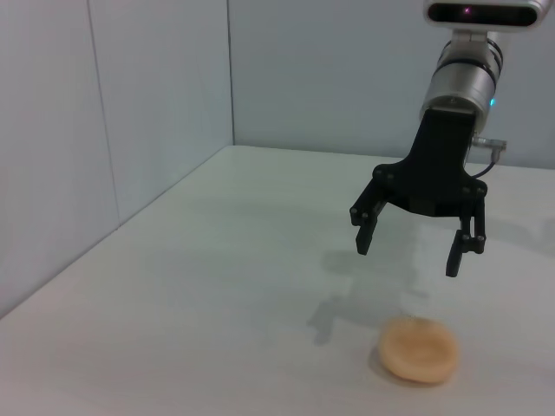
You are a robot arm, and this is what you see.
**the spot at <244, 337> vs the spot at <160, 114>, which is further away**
I think the spot at <160, 114>.

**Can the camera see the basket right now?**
No

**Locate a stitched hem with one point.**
I can't answer that: there isn't a stitched hem in the photo.

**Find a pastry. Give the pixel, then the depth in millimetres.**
<419, 348>, 416 mm

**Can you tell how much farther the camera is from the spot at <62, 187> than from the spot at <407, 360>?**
Close to 143 mm.

